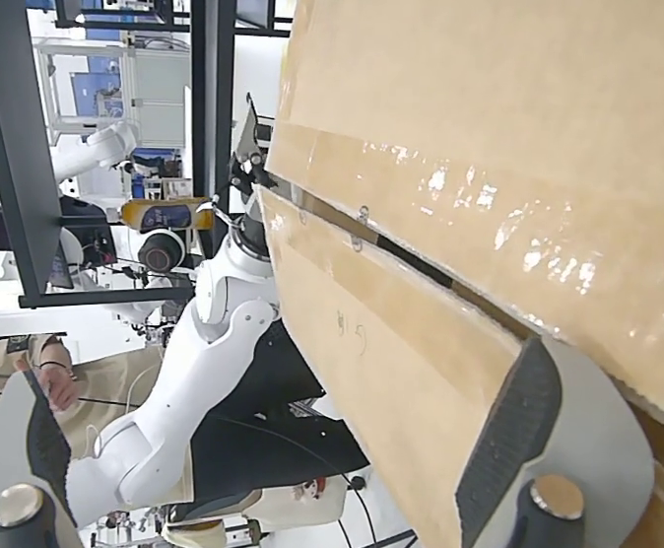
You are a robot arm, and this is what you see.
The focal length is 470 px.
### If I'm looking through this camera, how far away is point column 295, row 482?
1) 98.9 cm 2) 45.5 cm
1

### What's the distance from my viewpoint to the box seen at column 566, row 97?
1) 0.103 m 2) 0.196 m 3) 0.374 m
1

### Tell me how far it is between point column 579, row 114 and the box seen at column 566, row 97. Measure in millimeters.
6 mm

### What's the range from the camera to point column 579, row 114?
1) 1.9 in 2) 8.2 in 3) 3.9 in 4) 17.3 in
3

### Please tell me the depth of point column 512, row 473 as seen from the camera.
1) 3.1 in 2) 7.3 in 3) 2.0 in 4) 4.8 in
1

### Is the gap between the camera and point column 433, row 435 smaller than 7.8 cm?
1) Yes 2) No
2

